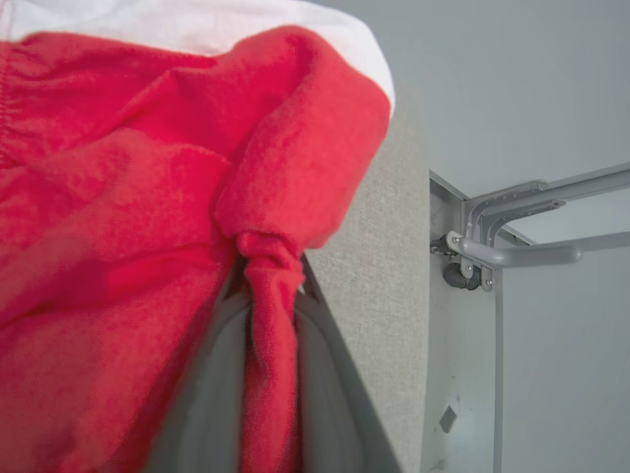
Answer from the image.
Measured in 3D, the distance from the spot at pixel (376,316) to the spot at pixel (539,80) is 20.4 inches.
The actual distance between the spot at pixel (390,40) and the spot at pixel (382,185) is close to 15.0 inches.
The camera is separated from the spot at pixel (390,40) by 19.3 inches.
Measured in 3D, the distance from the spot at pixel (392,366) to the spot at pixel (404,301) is 1.6 inches.
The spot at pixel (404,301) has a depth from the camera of 8.6 inches.
